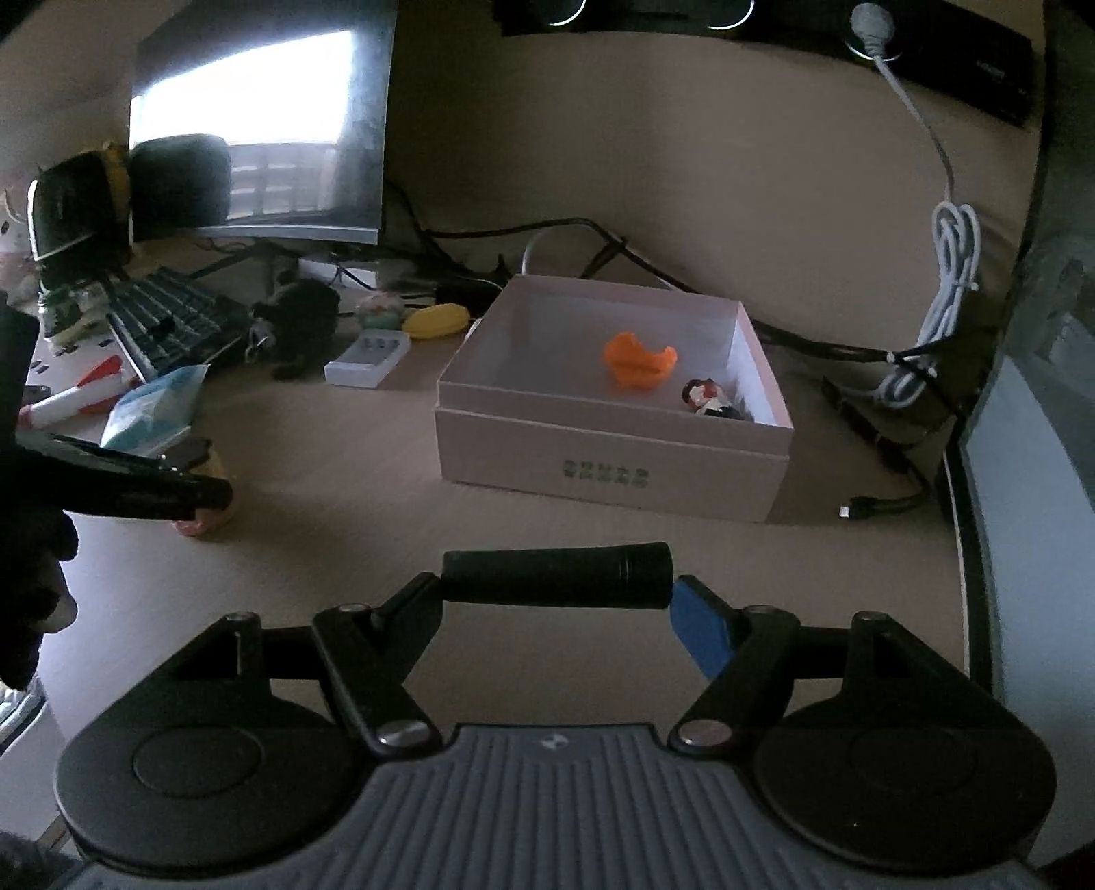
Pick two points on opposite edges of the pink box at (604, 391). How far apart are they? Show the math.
True size ≈ 20.1 cm
Edges: (445, 370), (789, 417)
Size in pixels = √((789 − 445)² + (417 − 370)²) = 347 px
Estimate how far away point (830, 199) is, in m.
0.347
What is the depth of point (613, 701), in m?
0.208
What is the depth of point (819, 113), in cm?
30.8
